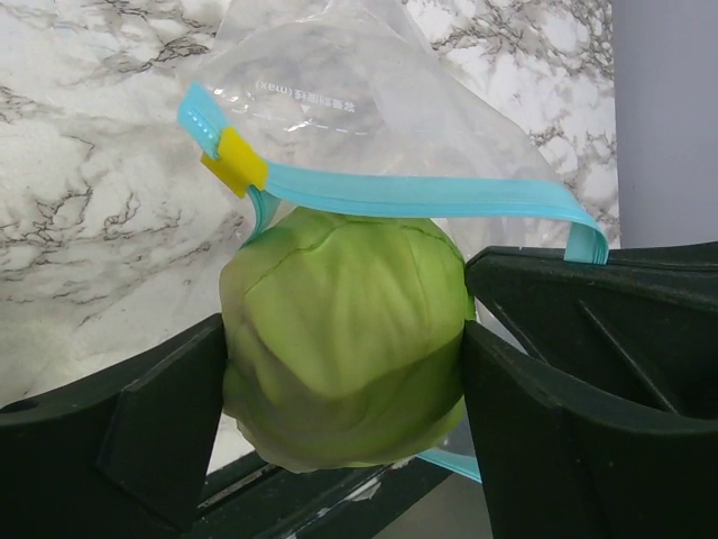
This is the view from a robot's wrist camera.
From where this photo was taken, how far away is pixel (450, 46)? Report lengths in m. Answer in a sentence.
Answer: Pixel (450, 46) lies at roughly 0.448 meters from the camera.
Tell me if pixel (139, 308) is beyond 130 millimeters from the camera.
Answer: Yes
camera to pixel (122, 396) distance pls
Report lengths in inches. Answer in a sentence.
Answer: The range from the camera to pixel (122, 396) is 3.2 inches.
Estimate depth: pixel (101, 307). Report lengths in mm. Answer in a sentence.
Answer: From the lens, pixel (101, 307) is about 284 millimeters away.
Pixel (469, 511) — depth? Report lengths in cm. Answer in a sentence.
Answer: Pixel (469, 511) is at a depth of 53.3 centimeters.
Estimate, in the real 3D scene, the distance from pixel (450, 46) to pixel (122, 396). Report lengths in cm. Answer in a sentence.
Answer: The distance of pixel (450, 46) from pixel (122, 396) is about 46.7 centimeters.
